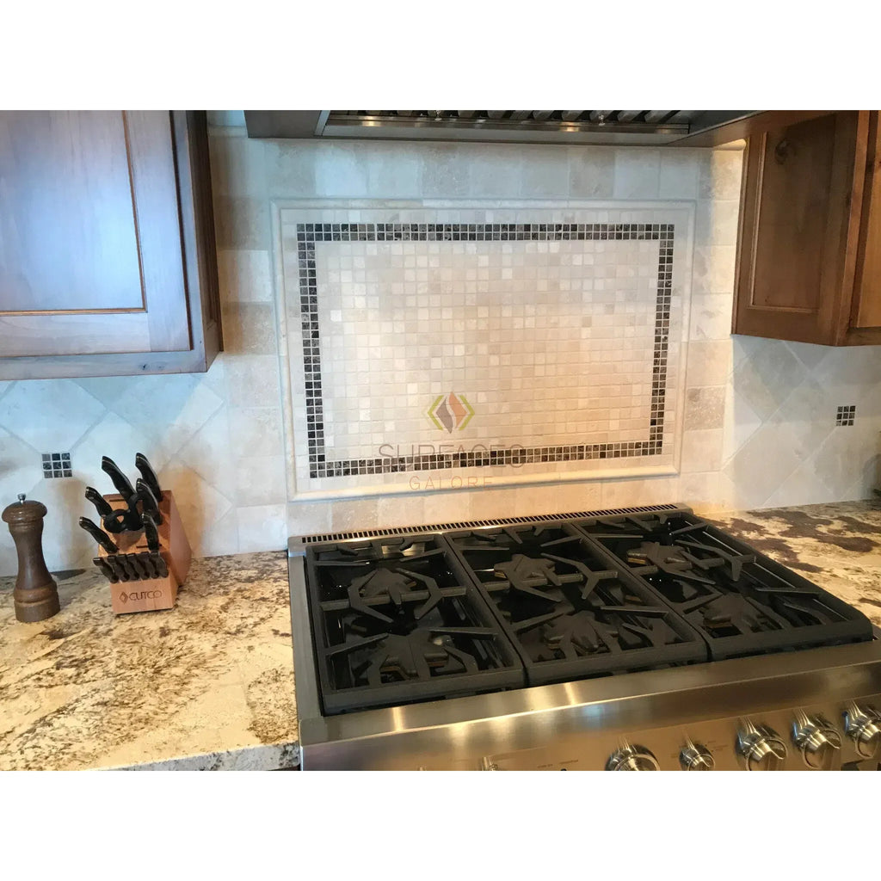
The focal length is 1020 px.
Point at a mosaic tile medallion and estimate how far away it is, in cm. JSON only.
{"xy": [483, 343], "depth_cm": 204.6}
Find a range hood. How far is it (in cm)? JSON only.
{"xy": [526, 123], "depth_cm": 183.7}
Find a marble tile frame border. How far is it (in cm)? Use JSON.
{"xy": [494, 206], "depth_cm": 199.9}
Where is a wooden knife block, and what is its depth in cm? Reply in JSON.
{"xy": [169, 553], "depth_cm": 182.8}
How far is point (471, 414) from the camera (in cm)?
207.2
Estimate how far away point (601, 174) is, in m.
2.025
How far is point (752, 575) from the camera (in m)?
1.893
